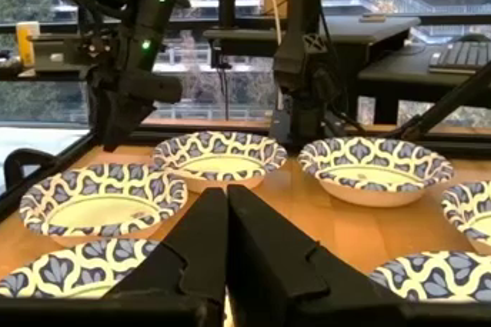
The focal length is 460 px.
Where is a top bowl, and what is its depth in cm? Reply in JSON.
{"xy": [217, 159], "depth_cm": 70.3}
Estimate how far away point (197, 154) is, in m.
0.706
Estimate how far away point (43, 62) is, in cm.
212.5
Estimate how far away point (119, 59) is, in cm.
53.9
